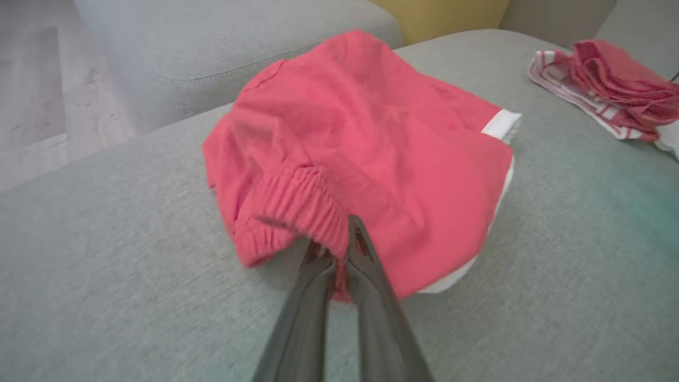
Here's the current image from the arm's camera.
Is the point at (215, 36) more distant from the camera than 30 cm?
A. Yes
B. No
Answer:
A
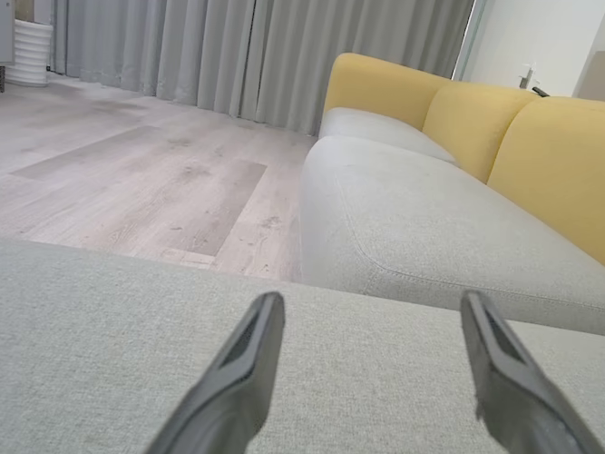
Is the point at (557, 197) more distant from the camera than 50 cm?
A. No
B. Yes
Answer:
B
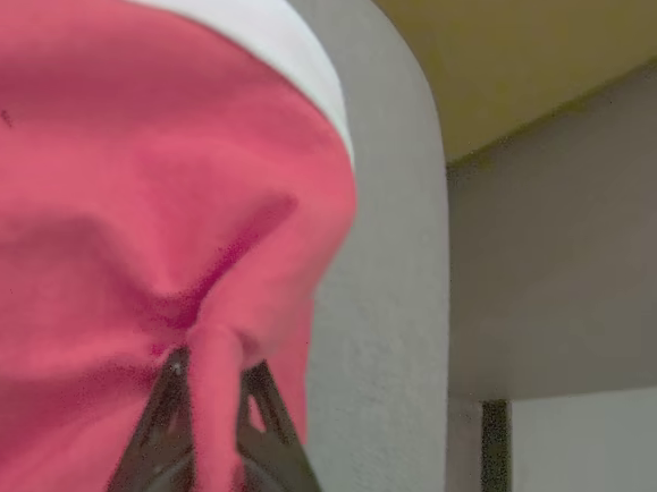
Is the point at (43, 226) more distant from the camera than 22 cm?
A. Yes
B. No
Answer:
B
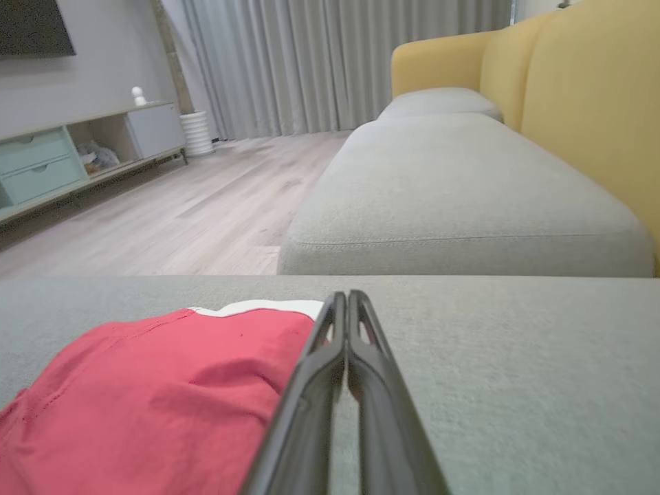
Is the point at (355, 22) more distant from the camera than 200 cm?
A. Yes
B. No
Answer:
A
